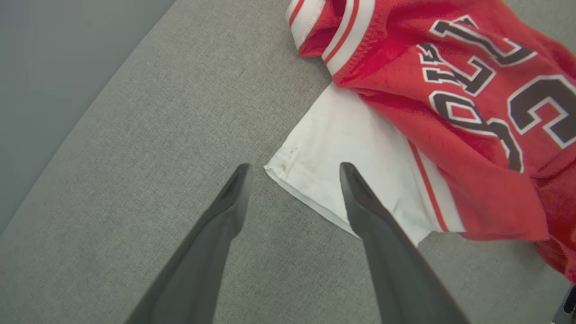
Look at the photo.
**From the camera's viewpoint, is pixel <368, 74> closer in than pixel <196, 15>? Write 1 for yes and 0 for no.**
1

**how far is pixel <333, 29> from pixel <302, 188> in real life**
11.9 centimeters

**Depth reading at pixel <508, 82>?**
13.7 centimeters

**Guess how far pixel <333, 29> is from the lens.**
15.8 centimeters

**distance from pixel <325, 266> to pixel <131, 258>?**
14.0 centimeters

**distance from camera to pixel <325, 266>?**
15.7 centimeters

